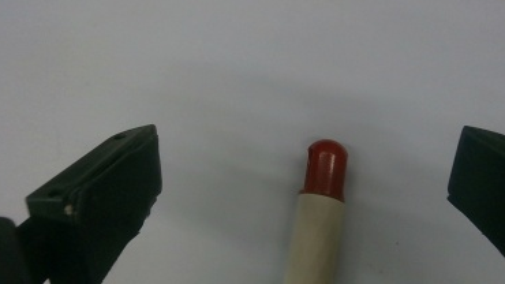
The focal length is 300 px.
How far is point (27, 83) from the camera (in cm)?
19.8
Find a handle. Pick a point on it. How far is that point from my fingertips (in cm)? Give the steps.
Where the fingertips would meet: pixel (297, 142), depth ≈ 11.2 cm
Handle: pixel (315, 243), depth ≈ 14.1 cm
Ahead = object depth - fingertip depth = 14.1 - 11.2 = 2.9 cm
Right of the fingertips ≈ 1.1 cm
Down from the fingertips ≈ 5.0 cm
Distance = √(ahead² + right² + down²) = √(2.9² + 1.1² + 5.0²) = 5.9 cm
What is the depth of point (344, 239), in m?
0.15
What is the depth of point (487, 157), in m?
0.07
